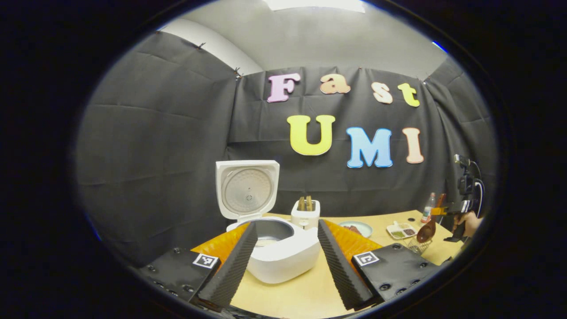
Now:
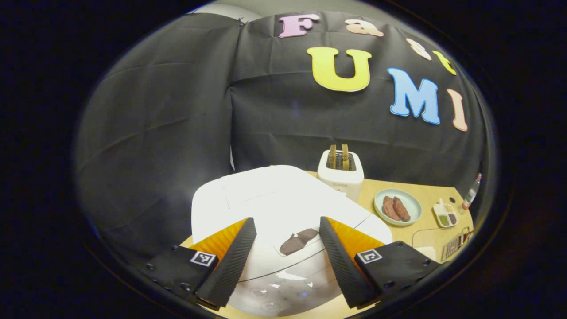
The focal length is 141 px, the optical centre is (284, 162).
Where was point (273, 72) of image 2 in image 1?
[261, 140]
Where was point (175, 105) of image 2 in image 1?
[187, 157]
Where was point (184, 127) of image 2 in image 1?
[193, 177]
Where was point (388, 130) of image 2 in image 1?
[346, 180]
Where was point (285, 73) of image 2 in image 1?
[270, 141]
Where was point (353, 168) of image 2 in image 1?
[314, 209]
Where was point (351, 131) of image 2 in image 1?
[318, 185]
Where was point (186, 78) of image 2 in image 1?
[196, 135]
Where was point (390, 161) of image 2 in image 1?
[350, 202]
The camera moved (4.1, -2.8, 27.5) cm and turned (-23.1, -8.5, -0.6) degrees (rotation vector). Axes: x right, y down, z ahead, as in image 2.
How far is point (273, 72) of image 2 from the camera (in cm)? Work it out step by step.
Match in image 1: (261, 140)
Lens distortion: too large to triangulate
Estimated depth ≈ 66.8 cm
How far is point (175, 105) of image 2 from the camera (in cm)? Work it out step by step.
Match in image 1: (187, 157)
Lens distortion: too large to triangulate
Estimated depth ≈ 49.8 cm
